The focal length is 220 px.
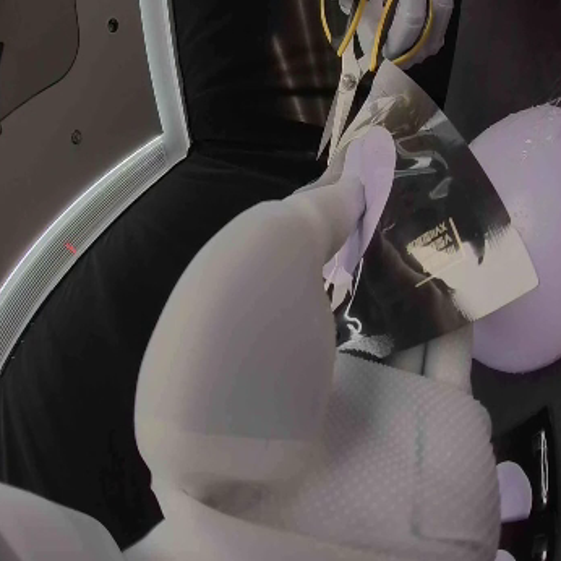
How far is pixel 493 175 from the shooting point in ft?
0.302

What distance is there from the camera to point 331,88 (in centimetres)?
96.4

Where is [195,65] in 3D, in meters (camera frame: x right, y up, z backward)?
(-0.630, 1.175, -1.177)

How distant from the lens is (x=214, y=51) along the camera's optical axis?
106.0cm

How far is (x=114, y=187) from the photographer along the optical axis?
3.787 feet

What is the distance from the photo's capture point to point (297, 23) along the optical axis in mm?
804

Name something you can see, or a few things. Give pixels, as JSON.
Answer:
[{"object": "scissors", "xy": [347, 83]}, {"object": "packet", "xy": [435, 235]}]

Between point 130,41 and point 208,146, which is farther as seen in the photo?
point 208,146

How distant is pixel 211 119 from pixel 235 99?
0.275 meters

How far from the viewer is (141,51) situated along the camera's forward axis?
94.1 centimetres

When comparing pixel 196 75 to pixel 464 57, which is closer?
pixel 464 57

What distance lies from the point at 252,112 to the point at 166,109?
0.674 metres

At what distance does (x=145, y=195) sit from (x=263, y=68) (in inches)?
41.35

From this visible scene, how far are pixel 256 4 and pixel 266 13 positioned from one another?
7.9cm

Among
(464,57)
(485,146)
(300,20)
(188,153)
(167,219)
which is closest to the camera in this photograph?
(485,146)

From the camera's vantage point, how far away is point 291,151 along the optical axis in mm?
1297

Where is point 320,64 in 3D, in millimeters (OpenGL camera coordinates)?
(195, 901, -904)

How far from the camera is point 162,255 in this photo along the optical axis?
1.011m
